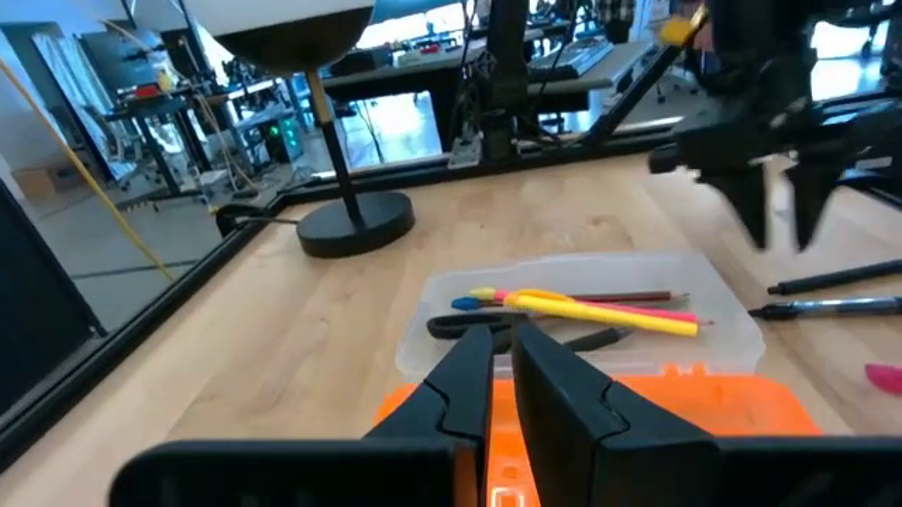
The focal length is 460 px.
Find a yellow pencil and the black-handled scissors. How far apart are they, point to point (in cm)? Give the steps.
Yellow pencil: pixel (553, 307), depth ≈ 33.9 cm
Black-handled scissors: pixel (446, 326), depth ≈ 34.4 cm
Offset across the image ≈ 8.1 cm
Depth offset = 34.4 - 33.9 = 0.5 cm
Total distance = √(offset across the image² + depth offset²) = √(8.1² + 0.5²) = 8.1 cm
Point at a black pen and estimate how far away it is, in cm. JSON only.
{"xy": [868, 304], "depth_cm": 29.9}
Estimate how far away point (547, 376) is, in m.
0.078
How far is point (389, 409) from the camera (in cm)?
26.3
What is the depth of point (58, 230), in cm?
403.1
